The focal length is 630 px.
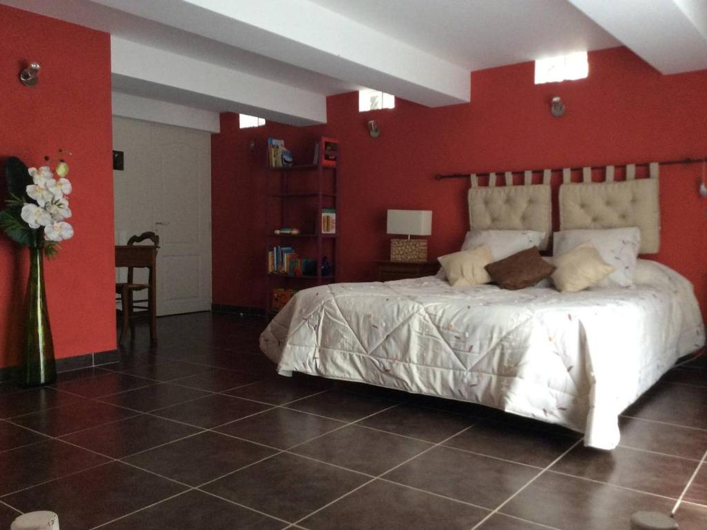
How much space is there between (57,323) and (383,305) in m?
2.35

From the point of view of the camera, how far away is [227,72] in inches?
225

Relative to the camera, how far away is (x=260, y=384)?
412 cm

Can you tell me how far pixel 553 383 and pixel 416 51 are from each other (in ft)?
10.0

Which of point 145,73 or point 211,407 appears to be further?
point 145,73

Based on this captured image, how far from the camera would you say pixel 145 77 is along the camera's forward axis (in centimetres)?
506

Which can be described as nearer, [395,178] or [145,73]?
[145,73]

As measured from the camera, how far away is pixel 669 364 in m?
3.96

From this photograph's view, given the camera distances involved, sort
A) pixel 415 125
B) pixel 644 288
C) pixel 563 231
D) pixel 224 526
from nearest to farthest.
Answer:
pixel 224 526 → pixel 644 288 → pixel 563 231 → pixel 415 125

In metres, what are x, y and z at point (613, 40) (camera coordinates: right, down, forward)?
(1.95, -1.69, 4.71)

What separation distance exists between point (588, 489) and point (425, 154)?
4.08 metres

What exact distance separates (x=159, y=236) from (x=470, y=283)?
4055mm

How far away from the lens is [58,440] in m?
2.98

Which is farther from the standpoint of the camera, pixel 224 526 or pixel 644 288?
pixel 644 288

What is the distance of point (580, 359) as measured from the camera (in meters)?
2.95

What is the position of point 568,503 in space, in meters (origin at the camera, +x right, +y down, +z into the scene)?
(0.79, 0.88, 2.31)

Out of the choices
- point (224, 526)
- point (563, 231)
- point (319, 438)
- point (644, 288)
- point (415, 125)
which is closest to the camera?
point (224, 526)

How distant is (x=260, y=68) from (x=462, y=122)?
190 cm

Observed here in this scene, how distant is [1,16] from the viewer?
156 inches

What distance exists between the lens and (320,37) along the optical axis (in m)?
4.11

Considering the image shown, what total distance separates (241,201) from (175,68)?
7.61 feet

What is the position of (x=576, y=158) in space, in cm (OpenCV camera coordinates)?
(182, -87, 513)

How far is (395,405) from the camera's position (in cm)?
365
